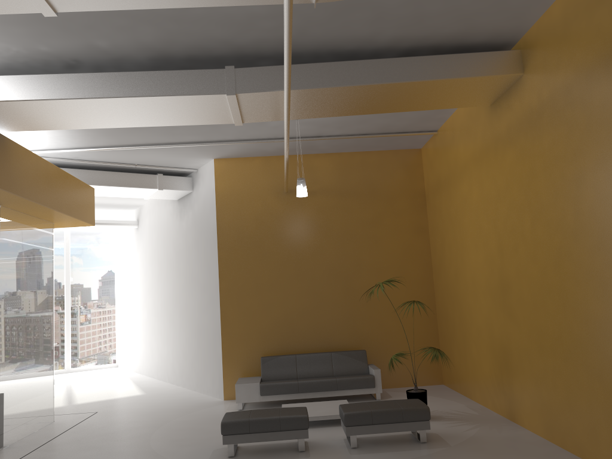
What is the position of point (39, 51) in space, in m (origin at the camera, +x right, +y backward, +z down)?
(-2.82, -5.60, -1.88)

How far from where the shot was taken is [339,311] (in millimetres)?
9893

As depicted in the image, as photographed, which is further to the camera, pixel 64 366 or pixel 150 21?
pixel 64 366

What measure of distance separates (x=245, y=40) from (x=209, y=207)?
16.7ft

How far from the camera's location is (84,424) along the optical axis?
829 cm

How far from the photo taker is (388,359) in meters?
9.81

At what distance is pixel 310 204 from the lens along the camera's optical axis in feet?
33.3

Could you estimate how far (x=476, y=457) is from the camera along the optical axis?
5483 mm

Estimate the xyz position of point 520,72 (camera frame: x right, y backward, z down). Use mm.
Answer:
(2426, -5985, -1778)

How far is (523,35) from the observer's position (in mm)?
5934

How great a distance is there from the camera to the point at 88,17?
502 cm

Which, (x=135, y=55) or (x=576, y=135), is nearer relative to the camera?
(x=576, y=135)

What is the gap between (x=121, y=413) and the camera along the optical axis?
902 centimetres

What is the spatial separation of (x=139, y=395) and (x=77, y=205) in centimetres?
420

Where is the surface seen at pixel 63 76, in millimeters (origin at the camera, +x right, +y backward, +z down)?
(-2642, -5763, -1667)

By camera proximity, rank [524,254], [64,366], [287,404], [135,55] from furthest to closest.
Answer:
[64,366] > [287,404] > [524,254] > [135,55]

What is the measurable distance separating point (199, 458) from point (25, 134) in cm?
551

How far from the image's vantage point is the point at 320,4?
5.05 metres

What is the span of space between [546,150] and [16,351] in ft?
24.3

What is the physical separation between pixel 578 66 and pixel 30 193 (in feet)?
22.2

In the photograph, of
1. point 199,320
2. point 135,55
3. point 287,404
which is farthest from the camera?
point 199,320

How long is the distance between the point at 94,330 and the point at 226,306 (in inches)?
323
